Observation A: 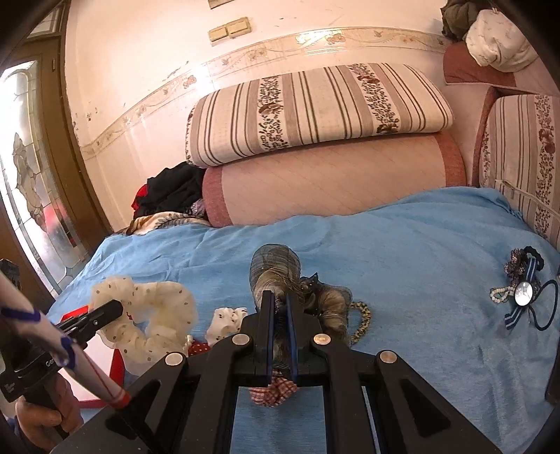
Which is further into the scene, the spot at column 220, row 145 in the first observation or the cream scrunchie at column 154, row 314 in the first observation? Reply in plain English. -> Of the spot at column 220, row 145 in the first observation and the cream scrunchie at column 154, row 314 in the first observation, the camera is farther from the spot at column 220, row 145 in the first observation.
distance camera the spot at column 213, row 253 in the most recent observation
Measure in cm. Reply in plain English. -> By my estimate, the spot at column 213, row 253 in the most recent observation is 46.9 centimetres from the camera.
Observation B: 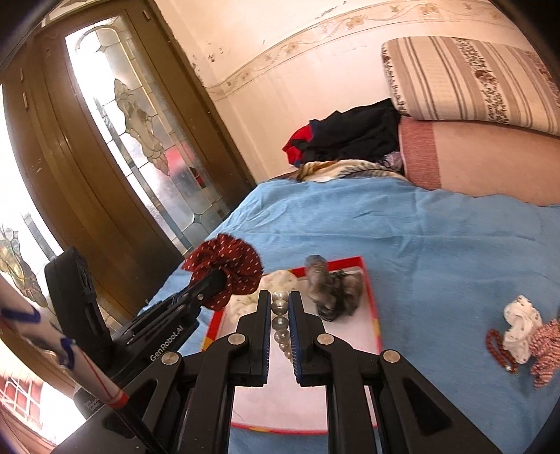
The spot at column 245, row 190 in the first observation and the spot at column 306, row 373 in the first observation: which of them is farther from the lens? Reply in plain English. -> Ranking the spot at column 245, row 190 in the first observation and the spot at column 306, row 373 in the first observation by depth, the farther comes out as the spot at column 245, row 190 in the first observation.
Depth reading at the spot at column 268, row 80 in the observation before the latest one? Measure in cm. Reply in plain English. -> The range from the camera to the spot at column 268, row 80 in the observation before the latest one is 52.0 centimetres.
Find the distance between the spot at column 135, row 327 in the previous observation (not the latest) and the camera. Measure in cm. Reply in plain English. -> The distance between the camera and the spot at column 135, row 327 in the previous observation (not the latest) comes out to 18.1 centimetres.
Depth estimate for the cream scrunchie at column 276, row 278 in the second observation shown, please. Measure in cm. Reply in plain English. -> Seen from the camera, the cream scrunchie at column 276, row 278 in the second observation shown lies at a depth of 35.6 centimetres.
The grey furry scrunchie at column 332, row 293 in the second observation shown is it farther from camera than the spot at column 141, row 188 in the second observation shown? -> nope
